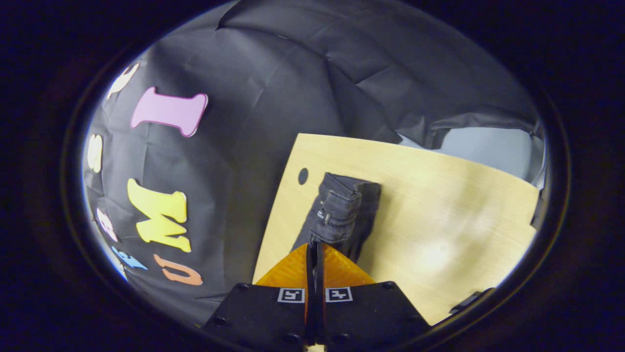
Measured from the camera, the spot at pixel column 410, row 92 is 53 cm away.
Compared with the spot at pixel column 310, row 256, the spot at pixel column 199, row 218 is farther from the lens by 34 cm.
From where the picture was taken, the spot at pixel column 232, row 161 is about 47 cm away.
The distance from the camera to the spot at pixel column 377, row 194 is 24 cm.
